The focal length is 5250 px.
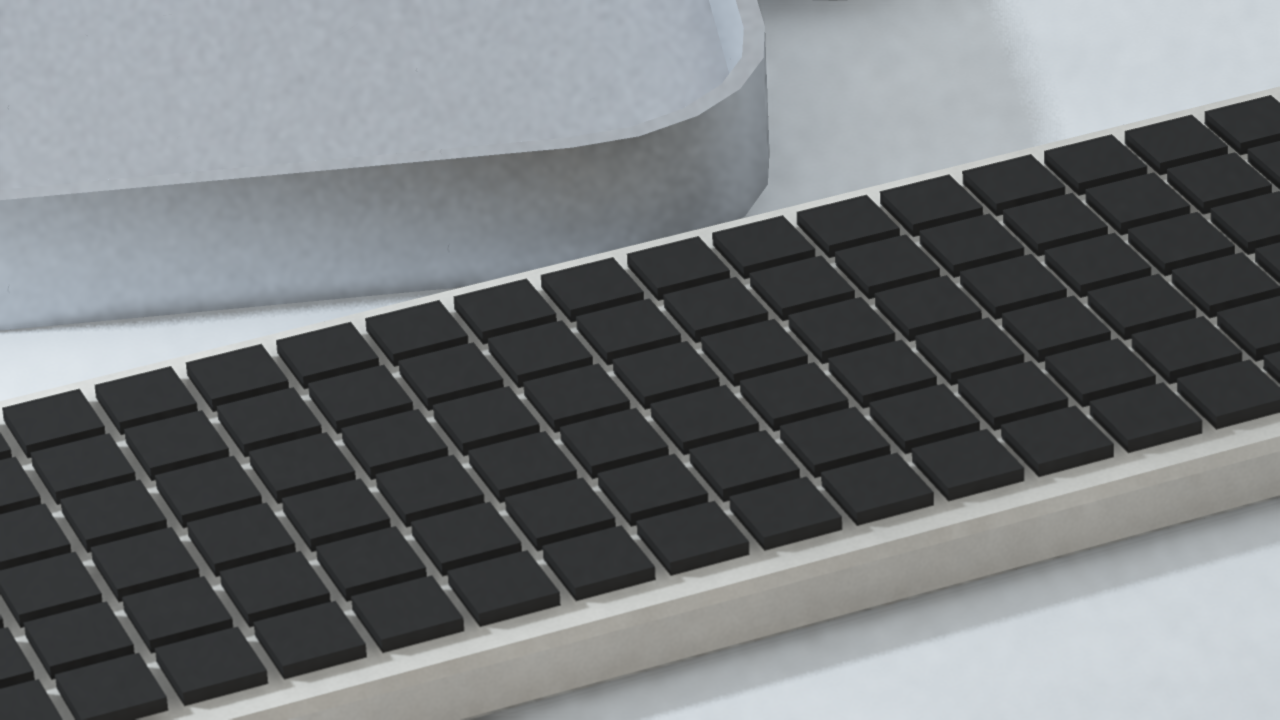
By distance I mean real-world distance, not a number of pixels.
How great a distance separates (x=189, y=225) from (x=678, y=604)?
17.0cm

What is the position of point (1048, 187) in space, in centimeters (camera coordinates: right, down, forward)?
(8.5, -3.6, 108.7)

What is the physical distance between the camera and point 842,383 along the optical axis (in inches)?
40.42

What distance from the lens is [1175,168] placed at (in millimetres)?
1091

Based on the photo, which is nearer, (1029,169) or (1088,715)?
(1088,715)

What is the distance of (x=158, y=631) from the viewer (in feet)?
3.140

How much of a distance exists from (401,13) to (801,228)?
0.512 ft

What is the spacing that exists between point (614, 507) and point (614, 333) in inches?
2.37

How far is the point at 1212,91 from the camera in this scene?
3.794ft

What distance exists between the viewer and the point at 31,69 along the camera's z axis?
118.4 centimetres

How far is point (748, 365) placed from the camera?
3.379 feet

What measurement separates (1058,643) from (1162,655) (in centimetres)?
1.9

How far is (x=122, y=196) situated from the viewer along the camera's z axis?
107.6cm

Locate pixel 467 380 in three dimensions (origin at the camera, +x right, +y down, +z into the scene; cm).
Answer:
(-3.4, 0.4, 103.0)

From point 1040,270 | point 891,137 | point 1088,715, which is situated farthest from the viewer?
point 891,137

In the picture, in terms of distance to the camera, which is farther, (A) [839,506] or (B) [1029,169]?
(B) [1029,169]

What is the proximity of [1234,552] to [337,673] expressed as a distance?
0.175 m

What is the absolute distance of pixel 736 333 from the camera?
1.041 m

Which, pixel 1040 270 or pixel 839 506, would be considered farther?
pixel 1040 270

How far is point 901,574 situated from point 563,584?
0.210 feet

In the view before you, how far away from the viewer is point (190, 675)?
944mm

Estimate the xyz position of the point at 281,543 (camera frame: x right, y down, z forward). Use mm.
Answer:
(-67, 34, 981)

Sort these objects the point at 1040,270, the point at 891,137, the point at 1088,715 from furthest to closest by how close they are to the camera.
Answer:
the point at 891,137 → the point at 1040,270 → the point at 1088,715
